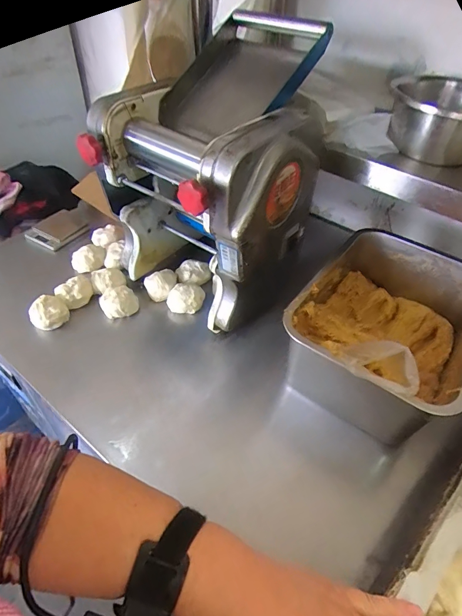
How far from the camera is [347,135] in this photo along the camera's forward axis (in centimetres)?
64.0

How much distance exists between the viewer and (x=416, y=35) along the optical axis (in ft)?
2.45

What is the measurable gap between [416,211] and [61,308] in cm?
84.5

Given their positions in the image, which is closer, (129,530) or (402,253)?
(129,530)

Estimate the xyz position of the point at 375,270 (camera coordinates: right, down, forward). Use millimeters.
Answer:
(310, -80, 802)

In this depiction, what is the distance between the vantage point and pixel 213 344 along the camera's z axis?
0.73m

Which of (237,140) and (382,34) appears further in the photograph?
(382,34)

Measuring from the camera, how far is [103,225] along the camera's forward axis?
88.0 centimetres

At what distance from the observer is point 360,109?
0.70 m

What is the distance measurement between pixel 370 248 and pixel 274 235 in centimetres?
25.7

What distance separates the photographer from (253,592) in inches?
10.05

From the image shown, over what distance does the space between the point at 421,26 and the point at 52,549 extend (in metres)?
1.01

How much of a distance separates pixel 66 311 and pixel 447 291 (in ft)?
2.40

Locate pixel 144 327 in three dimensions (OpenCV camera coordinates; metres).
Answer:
(-0.176, 0.039, 0.757)

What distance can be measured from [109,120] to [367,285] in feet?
1.83

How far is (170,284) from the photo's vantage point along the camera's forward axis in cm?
77.6

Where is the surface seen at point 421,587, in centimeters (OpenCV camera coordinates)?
(15.2, 22.4, 29.9)

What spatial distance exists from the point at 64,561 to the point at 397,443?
491mm

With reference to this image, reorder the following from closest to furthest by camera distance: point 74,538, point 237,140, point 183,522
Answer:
point 74,538 < point 183,522 < point 237,140

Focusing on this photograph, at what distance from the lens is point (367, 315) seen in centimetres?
70.2

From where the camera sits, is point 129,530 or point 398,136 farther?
point 398,136

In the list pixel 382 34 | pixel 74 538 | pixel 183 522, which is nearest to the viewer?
pixel 74 538

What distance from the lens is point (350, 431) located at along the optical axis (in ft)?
1.96
